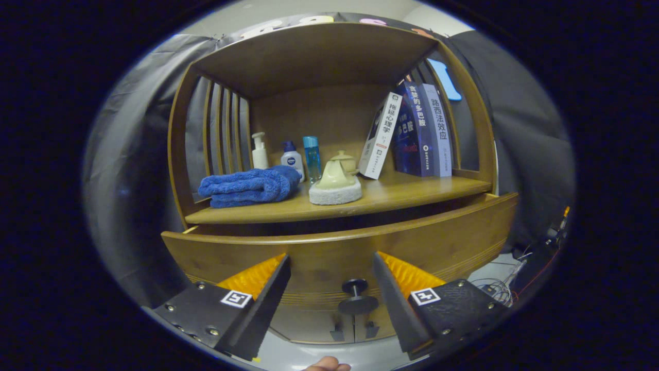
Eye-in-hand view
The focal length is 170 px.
* **the spot at pixel column 196, row 255 observed depth (cm):** 14.4
* **real distance the rolled blue terry towel near column 250, row 187 to the white pump bottle near column 259, row 151 (cm):** 25.2
* **camera range to the countertop near column 391, row 198 (cm):** 21.0
* **the spot at pixel column 311, row 296 depth estimate (cm):** 14.8
* **point-to-point distance the spot at pixel column 196, row 255–the countertop near column 391, row 198 (cm):** 26.9
